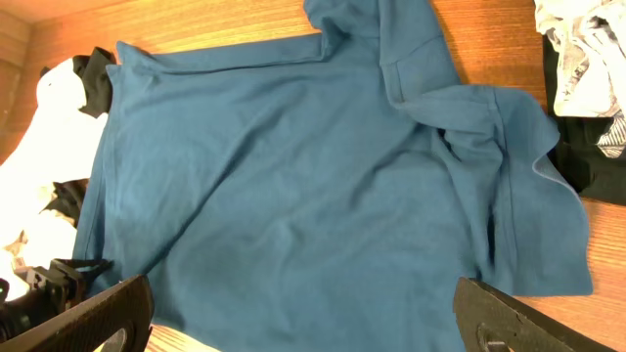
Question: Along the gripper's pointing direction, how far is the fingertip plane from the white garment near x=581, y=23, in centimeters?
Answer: 19.8

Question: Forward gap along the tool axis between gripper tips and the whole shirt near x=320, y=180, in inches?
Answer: 11.7

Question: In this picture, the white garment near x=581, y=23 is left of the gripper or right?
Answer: right

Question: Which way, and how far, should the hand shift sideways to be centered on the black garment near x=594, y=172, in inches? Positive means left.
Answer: -9.5

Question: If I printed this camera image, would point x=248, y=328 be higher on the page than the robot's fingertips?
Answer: no

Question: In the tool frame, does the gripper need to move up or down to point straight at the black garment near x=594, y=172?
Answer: down

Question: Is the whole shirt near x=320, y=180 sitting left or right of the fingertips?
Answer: right

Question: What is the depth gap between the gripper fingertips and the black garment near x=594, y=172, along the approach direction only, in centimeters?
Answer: 17.4

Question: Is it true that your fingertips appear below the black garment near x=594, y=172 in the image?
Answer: yes

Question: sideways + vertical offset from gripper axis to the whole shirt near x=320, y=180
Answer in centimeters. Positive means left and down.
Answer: [-1.1, 10.3]

